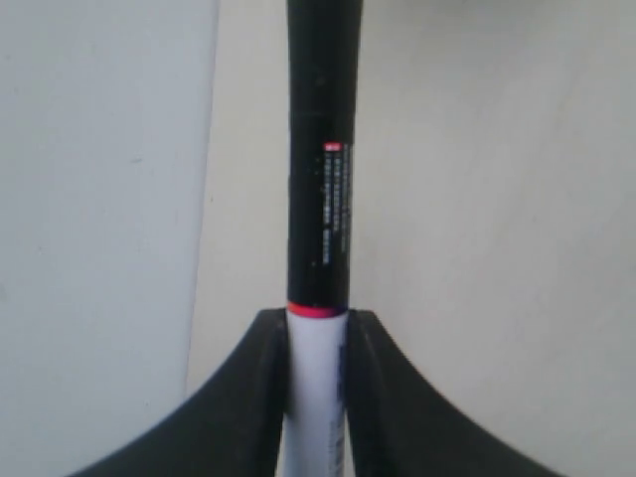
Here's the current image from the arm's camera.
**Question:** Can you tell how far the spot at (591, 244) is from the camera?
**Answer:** 4.7 in

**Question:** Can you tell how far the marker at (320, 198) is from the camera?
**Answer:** 3.8 in

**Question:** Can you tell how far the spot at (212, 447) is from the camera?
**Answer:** 2.5 in

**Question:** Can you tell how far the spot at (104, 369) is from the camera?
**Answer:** 15.2 in

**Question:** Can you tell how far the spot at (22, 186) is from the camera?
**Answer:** 10.5 in

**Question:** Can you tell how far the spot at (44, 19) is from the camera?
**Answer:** 8.9 in

